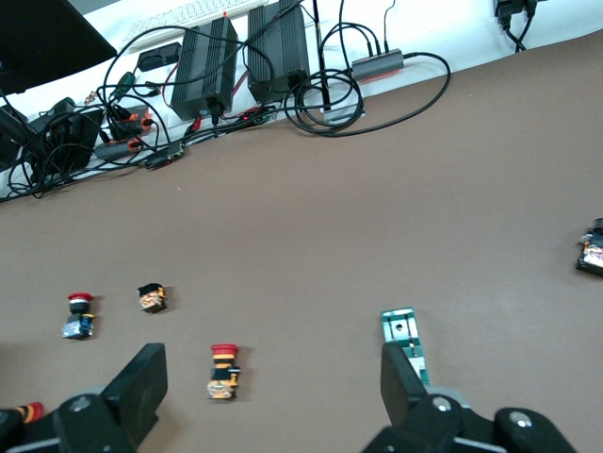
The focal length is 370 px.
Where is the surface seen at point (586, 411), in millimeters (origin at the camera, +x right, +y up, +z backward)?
(314, -200, -404)

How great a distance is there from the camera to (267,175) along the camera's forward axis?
67.9 centimetres

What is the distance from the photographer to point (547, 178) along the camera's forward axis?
0.522 meters

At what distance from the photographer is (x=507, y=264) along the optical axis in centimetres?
49.1

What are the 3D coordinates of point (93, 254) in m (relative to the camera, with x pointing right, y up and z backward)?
(-0.423, -0.047, -0.729)

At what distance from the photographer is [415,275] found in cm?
52.3

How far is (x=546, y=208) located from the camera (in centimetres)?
50.6

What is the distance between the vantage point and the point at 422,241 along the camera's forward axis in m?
0.540

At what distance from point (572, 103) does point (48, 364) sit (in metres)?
0.980

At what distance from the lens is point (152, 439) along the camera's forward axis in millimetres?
537

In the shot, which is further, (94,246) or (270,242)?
(94,246)

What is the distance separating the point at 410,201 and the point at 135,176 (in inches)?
22.83

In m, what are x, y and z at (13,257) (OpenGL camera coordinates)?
(-0.640, -0.058, -0.797)

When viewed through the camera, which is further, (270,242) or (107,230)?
(107,230)

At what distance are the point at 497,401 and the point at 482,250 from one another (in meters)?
0.193

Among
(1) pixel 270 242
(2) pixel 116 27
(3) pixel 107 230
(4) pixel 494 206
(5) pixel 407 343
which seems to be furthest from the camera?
(2) pixel 116 27

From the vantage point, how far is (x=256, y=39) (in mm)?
772

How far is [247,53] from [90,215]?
18.88 inches

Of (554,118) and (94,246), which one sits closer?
(554,118)

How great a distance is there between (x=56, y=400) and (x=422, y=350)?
0.606m

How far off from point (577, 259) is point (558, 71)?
1.064 ft

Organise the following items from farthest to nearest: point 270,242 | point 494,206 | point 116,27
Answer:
point 116,27 → point 270,242 → point 494,206

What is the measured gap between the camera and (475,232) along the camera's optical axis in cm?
52.2
